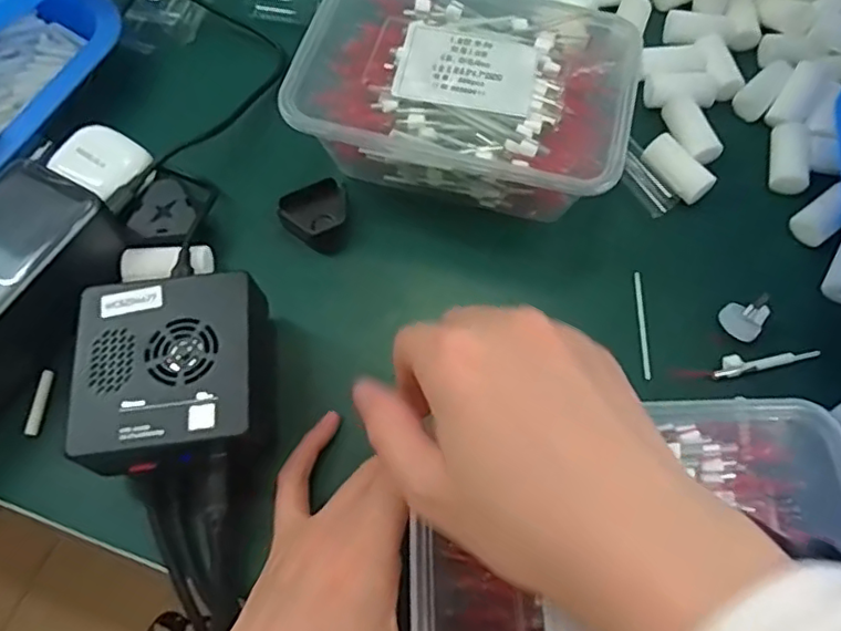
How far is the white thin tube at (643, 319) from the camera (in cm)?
33.7
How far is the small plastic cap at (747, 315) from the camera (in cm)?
32.8
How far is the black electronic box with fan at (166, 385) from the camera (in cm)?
28.5
